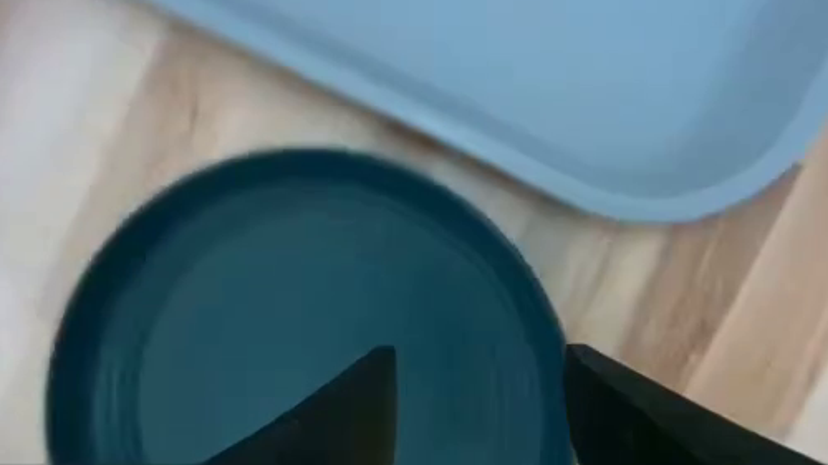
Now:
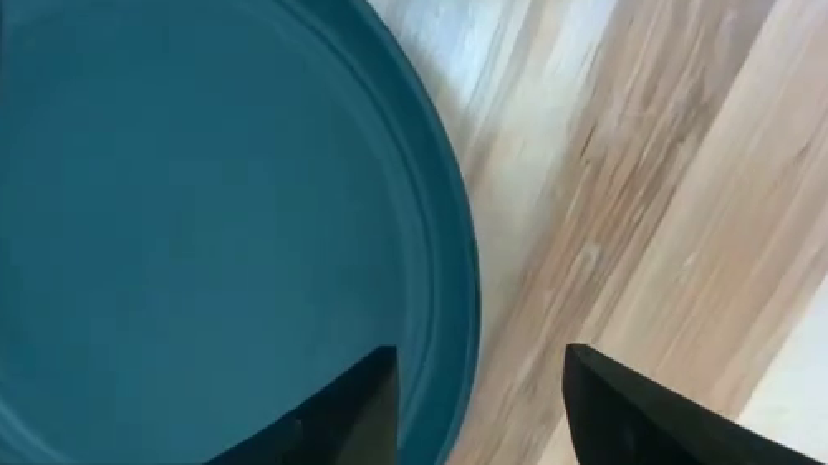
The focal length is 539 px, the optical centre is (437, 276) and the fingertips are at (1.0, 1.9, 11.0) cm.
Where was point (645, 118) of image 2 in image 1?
[668, 335]
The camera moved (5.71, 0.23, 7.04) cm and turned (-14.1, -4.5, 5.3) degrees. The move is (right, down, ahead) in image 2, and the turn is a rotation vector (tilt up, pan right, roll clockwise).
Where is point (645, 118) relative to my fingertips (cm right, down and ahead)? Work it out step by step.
In image 1: (668, 335)
Lens distortion: small
With the camera's turn undone = (668, 335) rotated by (14.1, 4.5, -5.3) degrees = (721, 177)
Parallax in x = 721 - 645 = 76 px
Pixels from centre = 721 - 437 = 284 px
Depth = (focal length × move right - pixels from centre × move ahead) / parallax = (539 × 5.71 - 284 × 7.04) / 76 = (3077.69 - 1999.36) / 76 = 1078.33 / 76 = 14.2 cm
Right of the camera = (x - centre x) × depth / focal length = (645 - 437) × 14.2 / 539 = 5.5 cm
Down from the camera = (y - centre y) × depth / focal length = (118 - 276) × 14.2 / 539 = -4.2 cm
From the fingertips = (right, down, depth) - fingertips = (5.5, -4.2, 14.2) - (1.0, 1.9, 11.0) = (4.5, -6.1, 3.2) cm
Would the fingertips close on that exact spot? no
